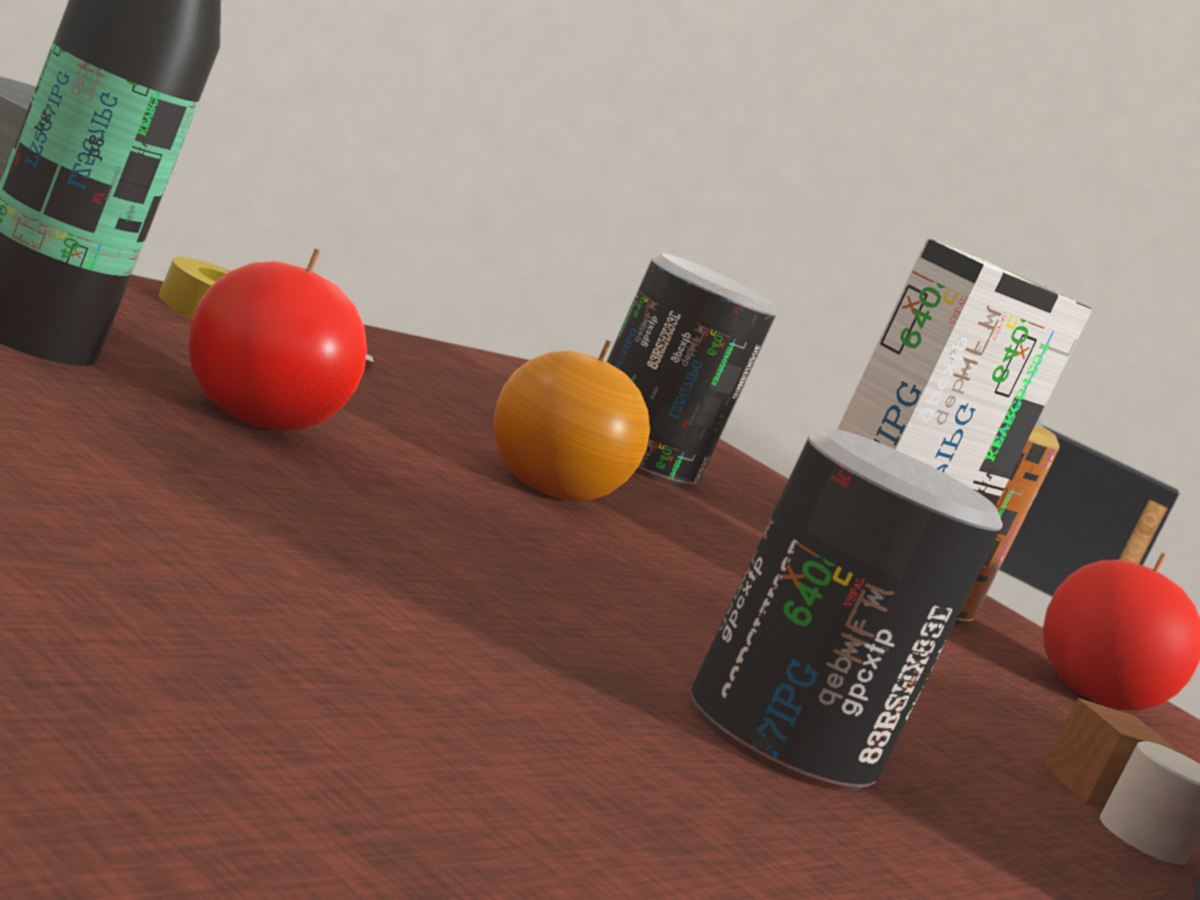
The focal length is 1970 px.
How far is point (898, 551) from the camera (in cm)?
65.7
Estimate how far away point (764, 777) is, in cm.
66.6
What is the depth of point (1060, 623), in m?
0.981
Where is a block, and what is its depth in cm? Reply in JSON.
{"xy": [1097, 749], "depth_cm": 81.1}
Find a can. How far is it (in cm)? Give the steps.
Location: (843, 610)
Edge pixels: (766, 764), (916, 459)
Span in the image = √((916 - 766)² + (764 - 459)²) = 340 px
Actual span ≈ 12.1 cm
Depth = focal length × actual span / span in the image = 1970 × 12.1 / 340 = 70.1 cm
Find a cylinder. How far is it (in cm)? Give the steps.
Location: (1156, 804)
Edge pixels: (1137, 850), (1184, 756)
Span in the image = √((1184 - 1137)² + (850 - 756)²) = 105 px
Actual span ≈ 4.3 cm
Depth = focal length × actual span / span in the image = 1970 × 4.3 / 105 = 80.7 cm
